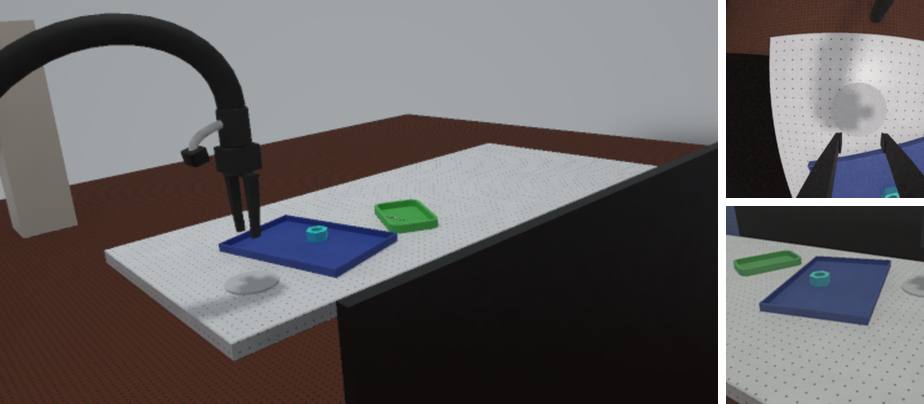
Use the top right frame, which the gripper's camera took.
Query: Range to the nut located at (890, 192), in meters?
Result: I'd say 0.237 m.
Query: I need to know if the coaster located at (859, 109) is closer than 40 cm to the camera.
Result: yes
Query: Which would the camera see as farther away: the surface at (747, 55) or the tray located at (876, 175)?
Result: I think the surface at (747, 55).
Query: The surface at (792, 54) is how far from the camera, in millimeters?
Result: I'd estimate 229 mm.
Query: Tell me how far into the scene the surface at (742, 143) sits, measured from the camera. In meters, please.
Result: I'd say 0.507 m.
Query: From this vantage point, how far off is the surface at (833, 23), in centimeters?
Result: Around 89.9 cm.
